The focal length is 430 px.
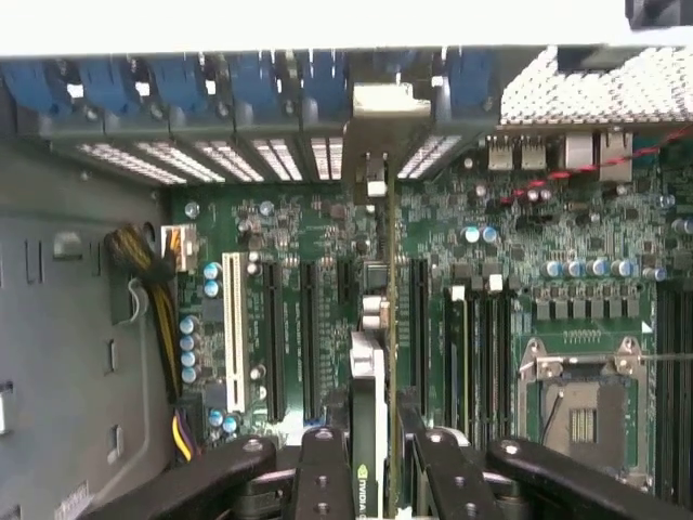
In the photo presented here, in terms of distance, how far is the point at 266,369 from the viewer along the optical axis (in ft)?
0.78

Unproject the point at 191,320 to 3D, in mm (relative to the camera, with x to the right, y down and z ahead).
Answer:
(-85, 30, 234)

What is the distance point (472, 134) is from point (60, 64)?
125mm

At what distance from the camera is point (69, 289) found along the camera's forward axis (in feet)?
0.51

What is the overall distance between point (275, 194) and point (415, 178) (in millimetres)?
77

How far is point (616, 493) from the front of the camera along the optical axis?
80 millimetres

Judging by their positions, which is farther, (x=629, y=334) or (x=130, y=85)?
(x=629, y=334)

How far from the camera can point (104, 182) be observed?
18.0cm

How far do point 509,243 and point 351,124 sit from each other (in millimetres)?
150

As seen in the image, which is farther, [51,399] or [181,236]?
[181,236]

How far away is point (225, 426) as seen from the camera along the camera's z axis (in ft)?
0.77

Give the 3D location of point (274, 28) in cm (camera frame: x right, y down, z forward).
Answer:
(-1.5, -5.0, 8.9)

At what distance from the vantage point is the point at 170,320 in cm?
22.8

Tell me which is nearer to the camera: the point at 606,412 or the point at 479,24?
the point at 479,24

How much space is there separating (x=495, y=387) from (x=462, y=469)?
169 mm

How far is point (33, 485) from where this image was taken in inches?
5.34

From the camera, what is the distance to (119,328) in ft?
0.63

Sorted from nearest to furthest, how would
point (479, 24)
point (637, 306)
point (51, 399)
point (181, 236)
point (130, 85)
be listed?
point (479, 24) < point (130, 85) < point (51, 399) < point (181, 236) < point (637, 306)

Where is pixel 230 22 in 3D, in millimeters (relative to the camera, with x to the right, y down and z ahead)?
(-24, -51, 88)

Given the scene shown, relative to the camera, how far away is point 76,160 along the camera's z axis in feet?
0.52

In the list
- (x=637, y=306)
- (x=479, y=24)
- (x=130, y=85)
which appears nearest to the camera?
(x=479, y=24)

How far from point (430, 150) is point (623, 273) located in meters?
0.15

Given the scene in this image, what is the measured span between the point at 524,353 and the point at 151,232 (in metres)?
0.22
